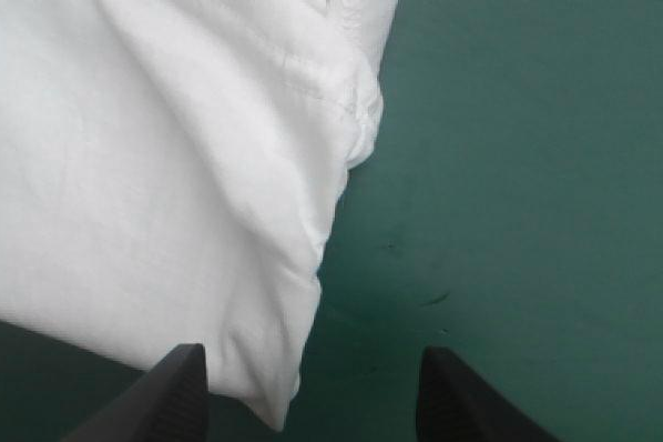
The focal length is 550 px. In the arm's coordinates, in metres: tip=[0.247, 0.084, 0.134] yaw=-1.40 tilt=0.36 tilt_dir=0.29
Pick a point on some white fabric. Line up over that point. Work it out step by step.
White fabric: at (156, 150)
Going straight down, the gripper lands at: (317, 342)
Offset right in the image ≈ -0.053 m
Offset up in the image ≈ 0.060 m
Image right, in the arm's axes = (cos(yaw), sin(yaw)) = (cos(-1.40), sin(-1.40)) = (0.170, -0.985)
Image up, in the arm's axes = (-sin(yaw), cos(yaw)) = (0.985, 0.170)
Move = offset right × image right + offset up × image up = -0.053 × (0.170, -0.985) + 0.060 × (0.985, 0.170) = (0.050, 0.062) m
Goal = tip + move = (0.247, 0.084) + (0.050, 0.062) = (0.297, 0.146) m
Length of the move = √(0.050² + 0.062²) = 0.080 m
Lined up to begin with (within 0.02 m)? 0.080 ≥ 0.02, so no
